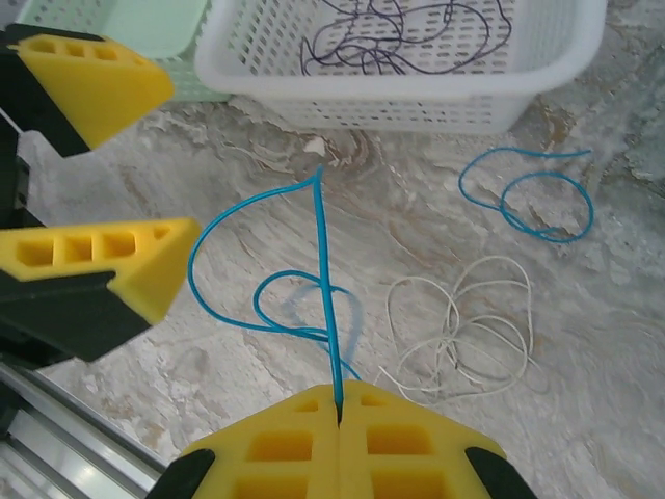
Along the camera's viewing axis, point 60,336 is 0.14 m out.
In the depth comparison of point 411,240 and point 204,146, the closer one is point 411,240.
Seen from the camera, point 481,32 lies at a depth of 0.35 m.
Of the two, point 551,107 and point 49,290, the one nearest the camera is point 49,290.
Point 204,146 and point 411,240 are 0.24 m apart.
